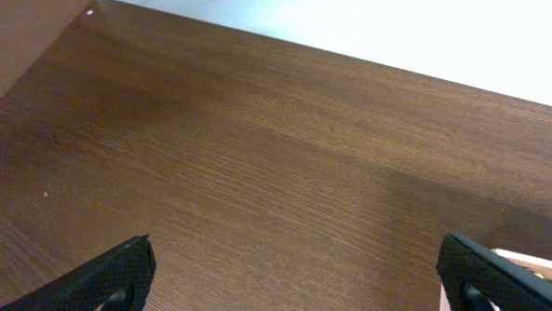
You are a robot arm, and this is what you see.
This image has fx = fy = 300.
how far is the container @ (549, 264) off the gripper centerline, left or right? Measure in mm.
180 millimeters to the right or so.
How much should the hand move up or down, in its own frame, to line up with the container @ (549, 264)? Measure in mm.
It's 100 millimeters down.
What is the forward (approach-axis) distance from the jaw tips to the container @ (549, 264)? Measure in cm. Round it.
8 centimeters more.
